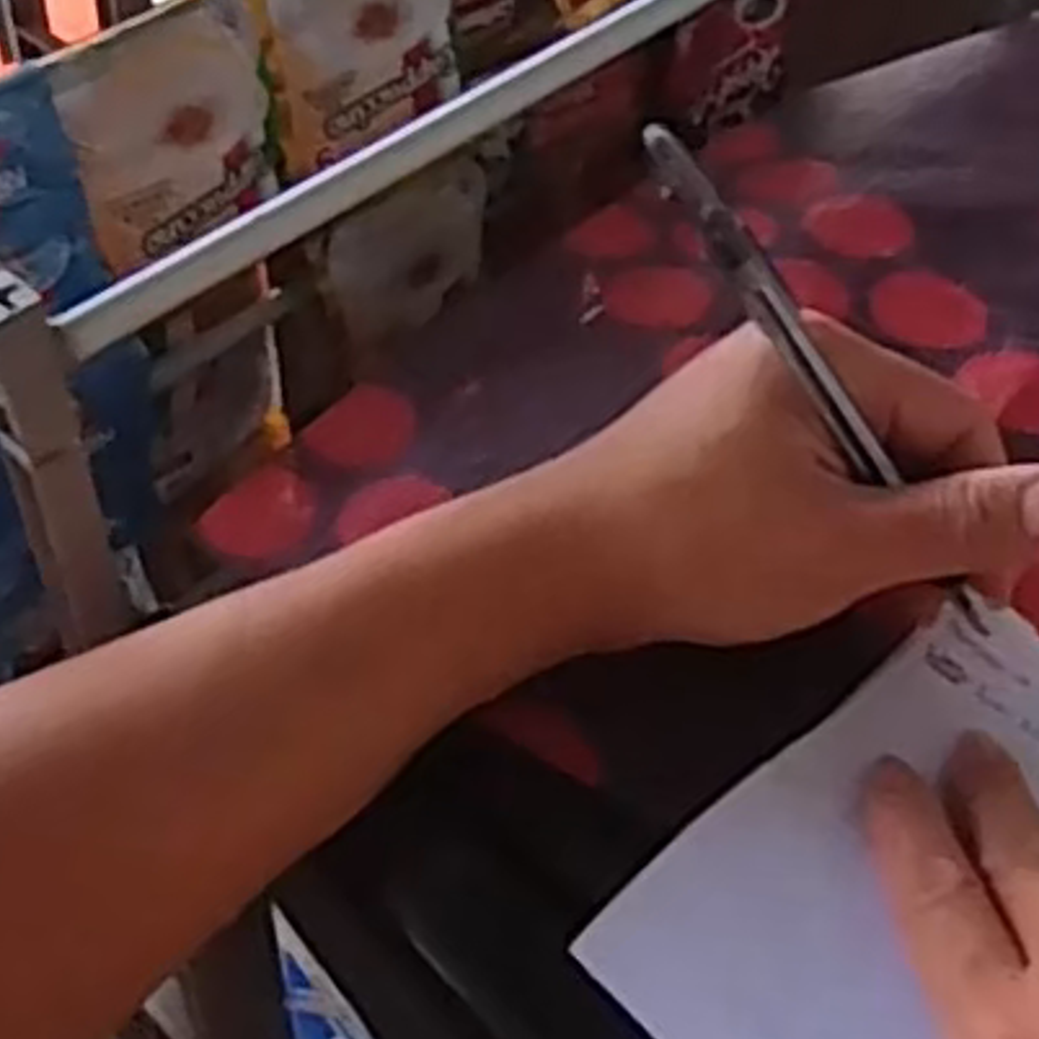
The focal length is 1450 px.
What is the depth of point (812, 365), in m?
0.34
